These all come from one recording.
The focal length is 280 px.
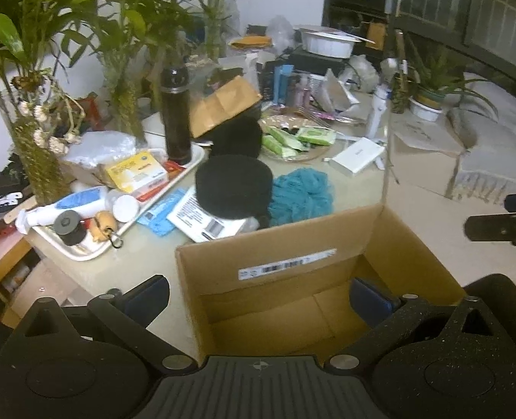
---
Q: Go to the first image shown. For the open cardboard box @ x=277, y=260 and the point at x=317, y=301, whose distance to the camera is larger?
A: point at x=317, y=301
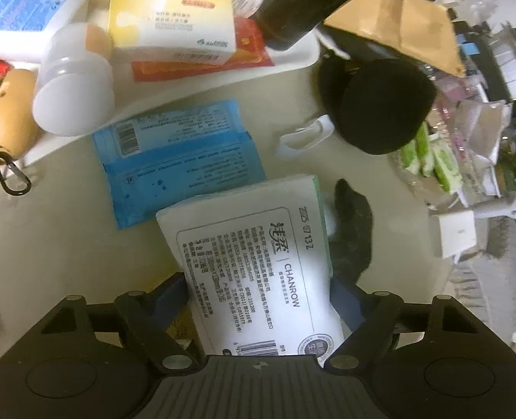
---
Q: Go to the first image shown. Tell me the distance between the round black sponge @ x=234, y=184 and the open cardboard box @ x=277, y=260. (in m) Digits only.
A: 0.155
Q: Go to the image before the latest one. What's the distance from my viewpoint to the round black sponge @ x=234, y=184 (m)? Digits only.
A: 0.424
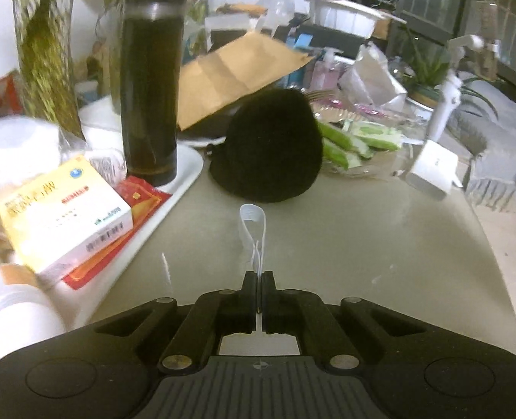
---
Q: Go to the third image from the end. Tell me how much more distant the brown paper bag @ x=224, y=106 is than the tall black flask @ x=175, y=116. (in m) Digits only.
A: 0.109
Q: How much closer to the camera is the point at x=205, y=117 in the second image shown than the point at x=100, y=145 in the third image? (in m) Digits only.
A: 0.126
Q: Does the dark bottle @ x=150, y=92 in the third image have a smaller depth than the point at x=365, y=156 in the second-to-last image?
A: yes
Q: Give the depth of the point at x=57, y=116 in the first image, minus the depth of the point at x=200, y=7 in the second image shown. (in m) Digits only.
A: 0.094
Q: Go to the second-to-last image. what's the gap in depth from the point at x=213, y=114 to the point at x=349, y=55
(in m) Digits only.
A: 0.106
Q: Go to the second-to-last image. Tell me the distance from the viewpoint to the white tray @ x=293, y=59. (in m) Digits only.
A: 0.279
